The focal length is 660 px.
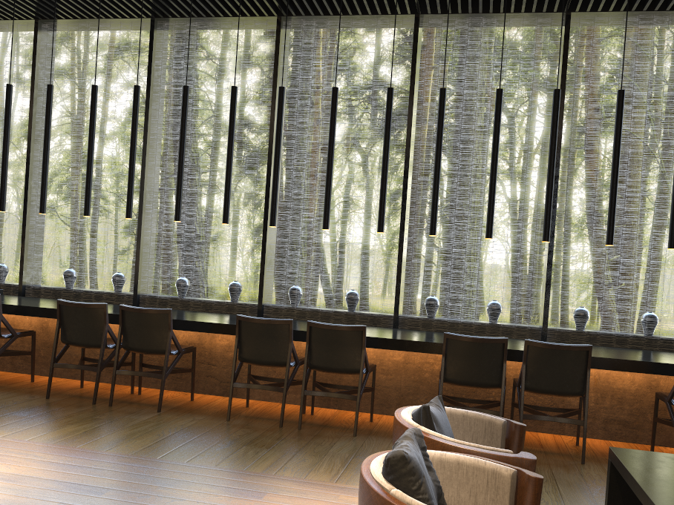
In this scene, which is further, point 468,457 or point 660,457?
point 660,457

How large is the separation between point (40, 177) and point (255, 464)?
5.58 metres

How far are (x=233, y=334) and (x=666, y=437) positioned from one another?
3.62m

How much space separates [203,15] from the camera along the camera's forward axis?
7.37 m

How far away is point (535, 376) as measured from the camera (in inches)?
185

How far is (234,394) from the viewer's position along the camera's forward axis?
5934mm

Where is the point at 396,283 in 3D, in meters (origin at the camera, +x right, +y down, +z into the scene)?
(0.63, 0.33, 6.87)

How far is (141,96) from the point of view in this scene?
21943mm

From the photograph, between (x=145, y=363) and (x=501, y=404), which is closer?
(x=501, y=404)

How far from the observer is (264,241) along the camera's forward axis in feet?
23.6

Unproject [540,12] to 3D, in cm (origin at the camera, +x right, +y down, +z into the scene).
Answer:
(202, -239, 666)

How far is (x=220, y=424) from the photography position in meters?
4.91

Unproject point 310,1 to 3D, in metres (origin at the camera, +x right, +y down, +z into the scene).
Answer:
(-0.28, -2.68, 7.17)

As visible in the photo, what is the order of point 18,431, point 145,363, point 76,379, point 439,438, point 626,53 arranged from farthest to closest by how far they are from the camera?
point 626,53, point 76,379, point 145,363, point 18,431, point 439,438

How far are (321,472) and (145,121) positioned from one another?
199 inches

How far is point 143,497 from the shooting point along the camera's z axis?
3296 millimetres

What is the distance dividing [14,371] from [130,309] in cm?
202

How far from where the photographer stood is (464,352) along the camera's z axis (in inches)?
188

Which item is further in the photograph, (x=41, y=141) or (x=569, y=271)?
(x=569, y=271)

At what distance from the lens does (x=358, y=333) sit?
16.2ft

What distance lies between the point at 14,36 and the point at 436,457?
25.7 ft

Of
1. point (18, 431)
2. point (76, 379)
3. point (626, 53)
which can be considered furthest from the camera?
point (626, 53)

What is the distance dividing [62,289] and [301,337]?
12.3 ft
